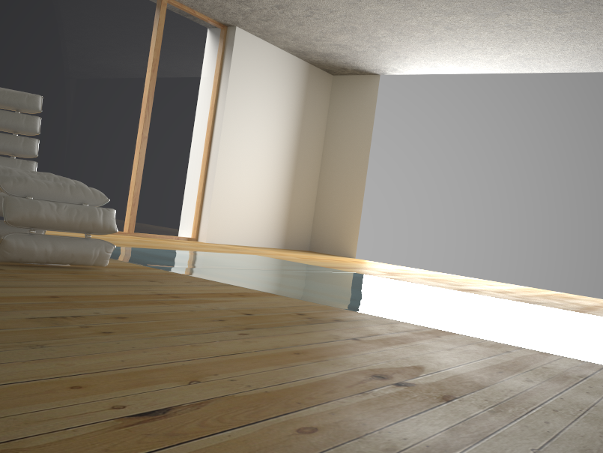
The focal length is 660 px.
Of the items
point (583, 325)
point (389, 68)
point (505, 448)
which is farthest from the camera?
point (389, 68)

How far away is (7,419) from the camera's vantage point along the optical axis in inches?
40.2

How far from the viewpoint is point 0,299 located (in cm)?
205

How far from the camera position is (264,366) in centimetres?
163

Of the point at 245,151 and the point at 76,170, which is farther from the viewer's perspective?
the point at 245,151

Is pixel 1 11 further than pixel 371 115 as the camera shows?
No

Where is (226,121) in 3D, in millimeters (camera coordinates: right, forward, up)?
(-843, 7451, 1177)

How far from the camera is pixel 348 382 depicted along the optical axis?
1.58m

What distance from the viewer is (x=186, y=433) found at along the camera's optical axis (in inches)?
42.0

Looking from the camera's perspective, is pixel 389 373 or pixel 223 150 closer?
pixel 389 373

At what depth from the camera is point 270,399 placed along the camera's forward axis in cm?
134

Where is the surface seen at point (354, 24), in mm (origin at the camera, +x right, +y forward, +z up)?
(544, 6731, 2066)

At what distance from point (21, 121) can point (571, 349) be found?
138 inches

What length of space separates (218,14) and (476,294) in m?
4.06

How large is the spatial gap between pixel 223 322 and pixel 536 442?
1.14 metres

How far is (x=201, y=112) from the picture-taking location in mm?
7324

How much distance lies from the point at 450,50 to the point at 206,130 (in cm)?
283

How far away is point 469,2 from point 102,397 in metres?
5.33

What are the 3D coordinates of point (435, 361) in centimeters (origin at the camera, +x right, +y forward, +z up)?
(40, 200, -41)

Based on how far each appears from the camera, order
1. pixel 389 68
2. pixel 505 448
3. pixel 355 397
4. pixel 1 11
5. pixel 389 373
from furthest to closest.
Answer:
1. pixel 389 68
2. pixel 1 11
3. pixel 389 373
4. pixel 355 397
5. pixel 505 448

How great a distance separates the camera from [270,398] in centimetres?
134

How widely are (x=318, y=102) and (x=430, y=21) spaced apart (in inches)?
111

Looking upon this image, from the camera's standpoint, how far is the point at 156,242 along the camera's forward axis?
6167mm
